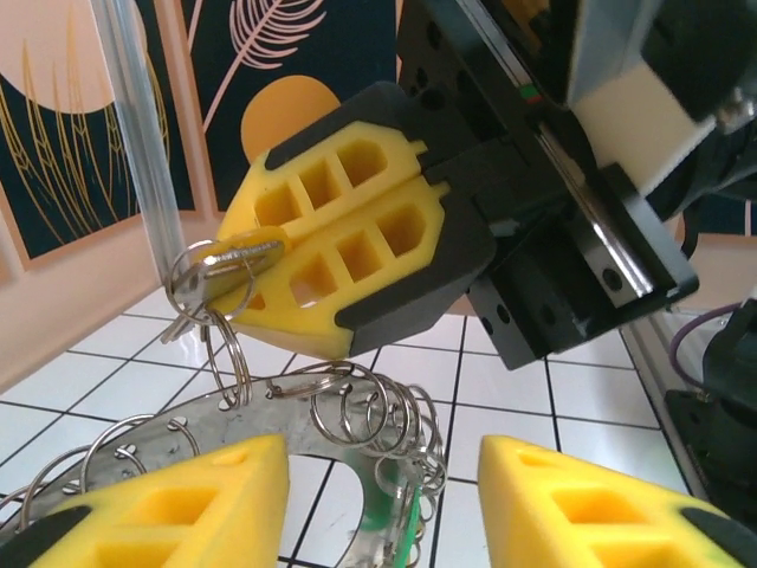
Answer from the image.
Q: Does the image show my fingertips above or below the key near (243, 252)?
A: below
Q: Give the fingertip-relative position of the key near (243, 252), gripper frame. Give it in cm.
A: 3.0 centimeters to the left / 3.5 centimeters up / 2.3 centimeters forward
